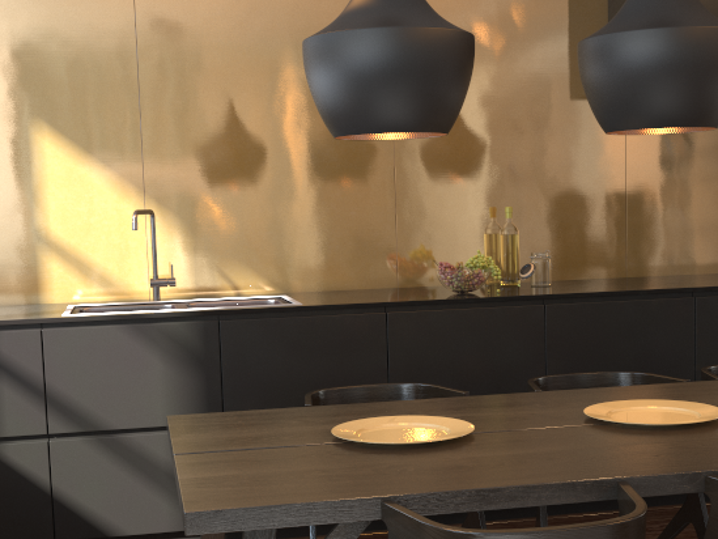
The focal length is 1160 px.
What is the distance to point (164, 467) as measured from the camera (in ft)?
13.8

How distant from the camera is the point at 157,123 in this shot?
4849 millimetres

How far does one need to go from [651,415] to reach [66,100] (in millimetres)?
2850

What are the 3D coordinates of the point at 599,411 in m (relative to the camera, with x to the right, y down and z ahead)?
(0.64, 0.37, 3.03)

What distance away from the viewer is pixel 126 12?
4.81m

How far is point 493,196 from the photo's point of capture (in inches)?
203

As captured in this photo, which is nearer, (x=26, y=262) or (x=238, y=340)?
(x=238, y=340)

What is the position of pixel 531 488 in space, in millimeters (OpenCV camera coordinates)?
(348, 442, 2309)

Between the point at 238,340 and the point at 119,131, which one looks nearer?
the point at 238,340

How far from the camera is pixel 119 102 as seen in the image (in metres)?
4.82

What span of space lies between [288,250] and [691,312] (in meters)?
1.69

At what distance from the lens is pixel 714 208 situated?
17.6ft

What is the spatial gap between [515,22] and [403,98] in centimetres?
266

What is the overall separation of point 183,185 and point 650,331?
2006 mm

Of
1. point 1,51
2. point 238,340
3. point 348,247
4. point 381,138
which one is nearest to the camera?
point 381,138

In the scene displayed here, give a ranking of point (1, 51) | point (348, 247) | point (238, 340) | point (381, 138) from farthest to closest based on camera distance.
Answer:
1. point (348, 247)
2. point (1, 51)
3. point (238, 340)
4. point (381, 138)

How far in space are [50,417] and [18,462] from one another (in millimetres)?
194

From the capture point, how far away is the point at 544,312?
449 centimetres

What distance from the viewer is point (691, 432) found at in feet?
9.11

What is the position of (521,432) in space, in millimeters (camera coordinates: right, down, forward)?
(401, 403, 2842)

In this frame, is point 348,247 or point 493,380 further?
point 348,247

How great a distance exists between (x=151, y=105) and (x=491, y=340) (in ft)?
5.63

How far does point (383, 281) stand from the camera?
16.6 feet
